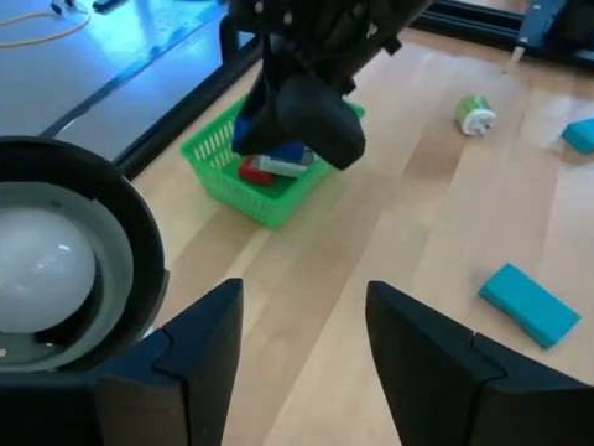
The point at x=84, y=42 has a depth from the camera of 88.3 in.
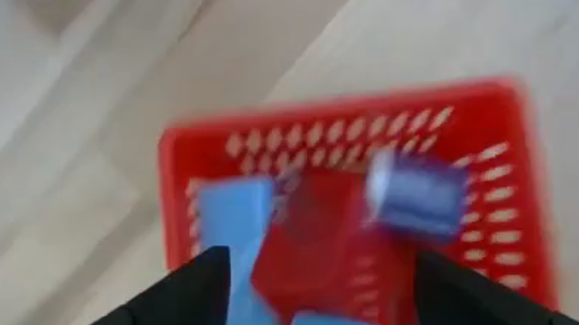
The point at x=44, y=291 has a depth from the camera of 8.1 in.
